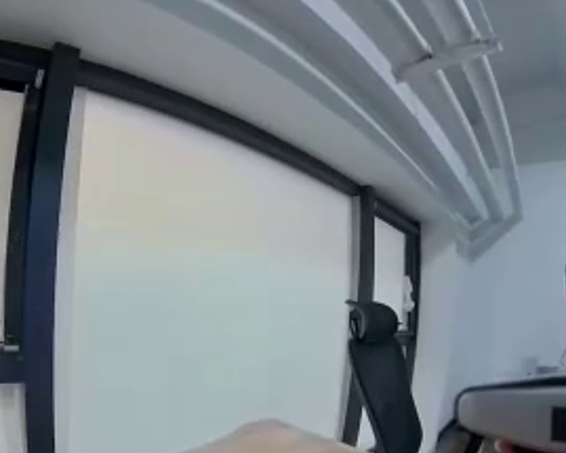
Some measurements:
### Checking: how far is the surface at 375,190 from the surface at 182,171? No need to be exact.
Somewhere around 129 centimeters.

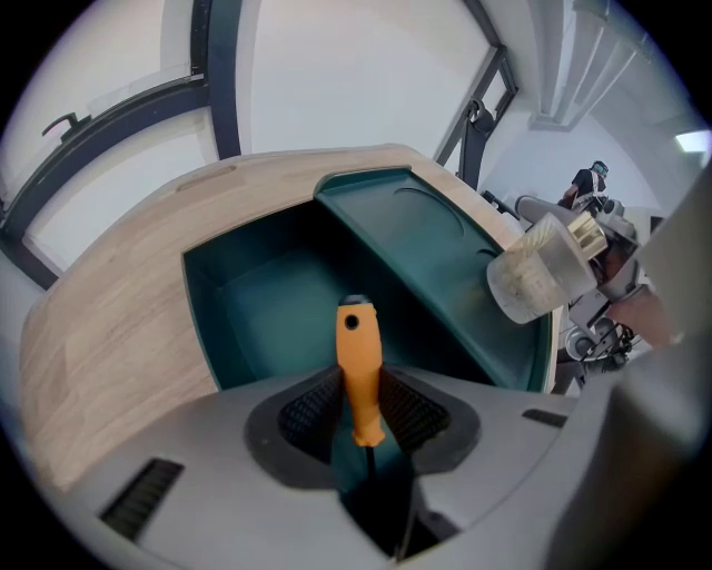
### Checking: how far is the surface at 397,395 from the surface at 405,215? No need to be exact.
Somewhere around 13 centimeters.

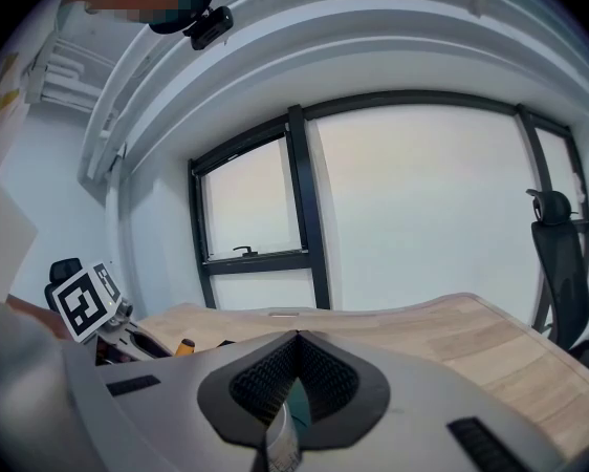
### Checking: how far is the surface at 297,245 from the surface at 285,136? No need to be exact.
Somewhere around 62 centimeters.

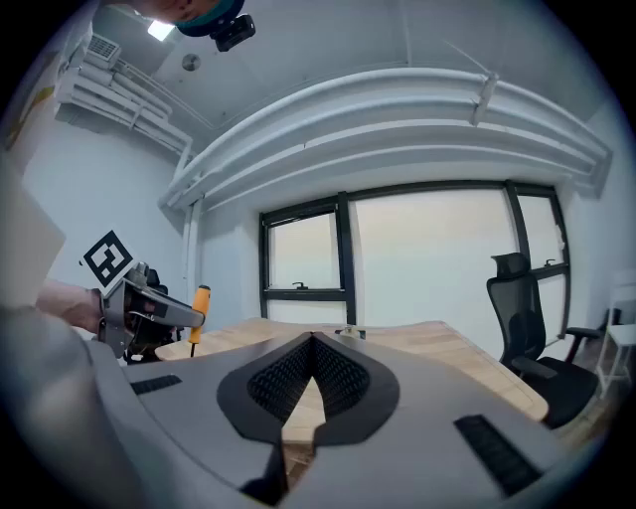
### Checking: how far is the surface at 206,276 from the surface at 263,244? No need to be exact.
Somewhere around 77 centimeters.

